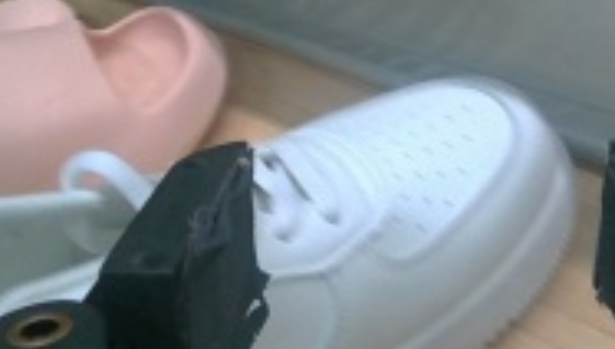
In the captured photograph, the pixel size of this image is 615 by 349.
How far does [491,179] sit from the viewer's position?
0.223m

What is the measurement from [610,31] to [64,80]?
25.3cm

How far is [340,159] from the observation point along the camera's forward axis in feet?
0.738

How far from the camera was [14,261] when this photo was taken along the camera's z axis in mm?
214

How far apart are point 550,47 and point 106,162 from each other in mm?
222

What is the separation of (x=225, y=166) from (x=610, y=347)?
0.601 ft

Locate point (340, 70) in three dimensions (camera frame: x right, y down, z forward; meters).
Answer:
(0.018, -0.053, 0.365)

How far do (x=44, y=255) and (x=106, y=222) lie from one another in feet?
0.068

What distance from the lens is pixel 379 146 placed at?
230 mm

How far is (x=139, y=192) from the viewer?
205 mm

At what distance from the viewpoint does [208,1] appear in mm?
446

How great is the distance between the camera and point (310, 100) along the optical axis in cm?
35.9

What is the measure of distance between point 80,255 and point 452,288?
112 mm

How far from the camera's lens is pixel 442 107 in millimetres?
244

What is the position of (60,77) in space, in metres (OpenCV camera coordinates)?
(-0.108, -0.043, 0.325)

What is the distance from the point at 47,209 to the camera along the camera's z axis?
0.206 metres

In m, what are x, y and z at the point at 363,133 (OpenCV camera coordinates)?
(0.019, -0.014, 0.238)

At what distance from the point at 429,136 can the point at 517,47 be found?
13.3 centimetres
